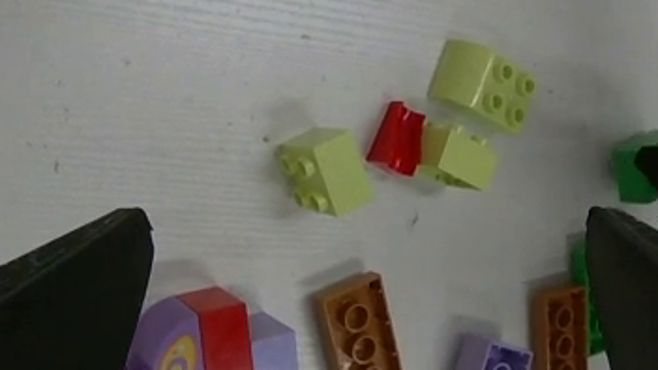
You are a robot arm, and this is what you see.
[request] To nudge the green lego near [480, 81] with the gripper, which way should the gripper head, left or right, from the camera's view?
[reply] right
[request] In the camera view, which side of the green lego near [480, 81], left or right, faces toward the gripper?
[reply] left
